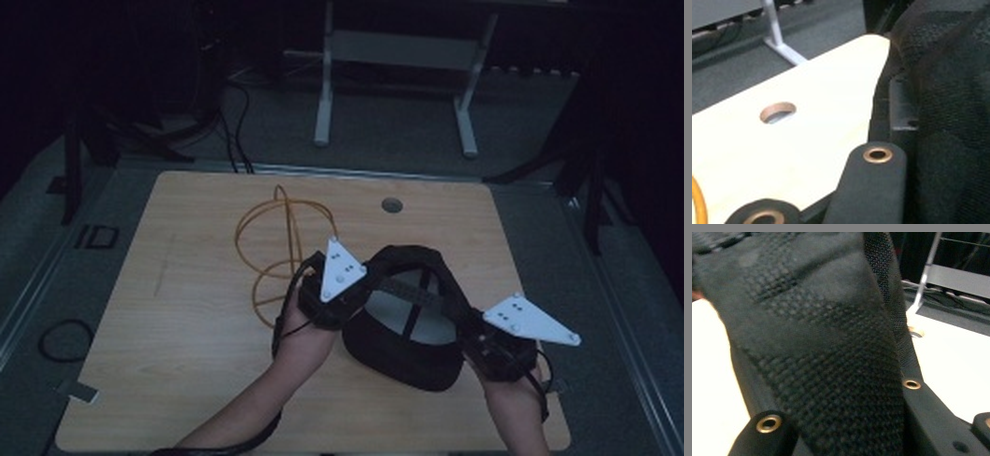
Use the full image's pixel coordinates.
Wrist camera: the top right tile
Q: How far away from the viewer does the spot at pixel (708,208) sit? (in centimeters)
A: Somewhere near 37.9 cm.
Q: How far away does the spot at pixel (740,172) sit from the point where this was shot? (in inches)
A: The camera is 16.3 in from the spot at pixel (740,172).
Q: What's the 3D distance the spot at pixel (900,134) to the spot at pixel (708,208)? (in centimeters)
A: Looks like 34.0 cm.
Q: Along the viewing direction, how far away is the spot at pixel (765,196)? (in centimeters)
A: Depth: 38.0 cm.
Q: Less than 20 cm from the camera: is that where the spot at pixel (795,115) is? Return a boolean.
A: false
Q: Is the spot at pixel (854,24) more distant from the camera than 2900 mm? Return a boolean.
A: false
